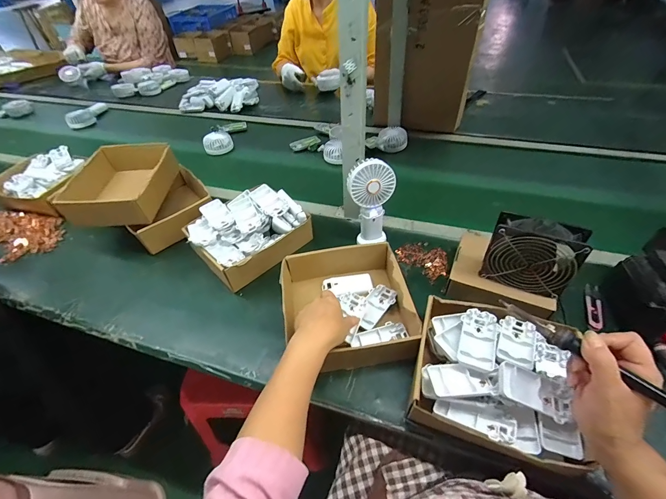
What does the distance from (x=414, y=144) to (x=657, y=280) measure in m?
0.674

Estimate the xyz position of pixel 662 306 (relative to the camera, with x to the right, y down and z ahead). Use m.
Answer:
(0.469, 0.082, 0.446)

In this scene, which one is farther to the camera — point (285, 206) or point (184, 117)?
point (184, 117)

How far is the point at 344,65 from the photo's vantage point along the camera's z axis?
509 mm

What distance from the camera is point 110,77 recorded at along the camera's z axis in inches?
68.38

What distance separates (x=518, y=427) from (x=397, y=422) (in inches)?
6.00

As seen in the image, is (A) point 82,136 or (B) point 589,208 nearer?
(B) point 589,208

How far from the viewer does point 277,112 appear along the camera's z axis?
1.224m

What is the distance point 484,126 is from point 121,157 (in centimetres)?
121.6

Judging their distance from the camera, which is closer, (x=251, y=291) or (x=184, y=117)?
(x=251, y=291)

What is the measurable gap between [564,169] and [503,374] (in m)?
0.763

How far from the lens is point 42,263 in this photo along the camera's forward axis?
71.5cm

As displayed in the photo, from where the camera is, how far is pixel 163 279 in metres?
0.662

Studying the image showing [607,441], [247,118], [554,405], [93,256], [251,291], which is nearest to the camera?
[607,441]

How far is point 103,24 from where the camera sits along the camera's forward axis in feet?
5.392

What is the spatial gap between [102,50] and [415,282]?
2.126 m

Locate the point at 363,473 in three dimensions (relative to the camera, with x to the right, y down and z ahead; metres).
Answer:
(0.042, 0.314, 0.436)

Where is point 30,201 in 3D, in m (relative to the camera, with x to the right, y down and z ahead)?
(-0.801, -0.128, 0.829)

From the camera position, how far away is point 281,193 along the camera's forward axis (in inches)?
26.43

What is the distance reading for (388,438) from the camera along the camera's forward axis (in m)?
0.489

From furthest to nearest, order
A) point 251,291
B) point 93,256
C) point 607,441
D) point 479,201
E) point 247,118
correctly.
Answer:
point 247,118 → point 479,201 → point 93,256 → point 251,291 → point 607,441

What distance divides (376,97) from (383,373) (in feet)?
2.869

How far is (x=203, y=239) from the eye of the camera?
61.5 cm
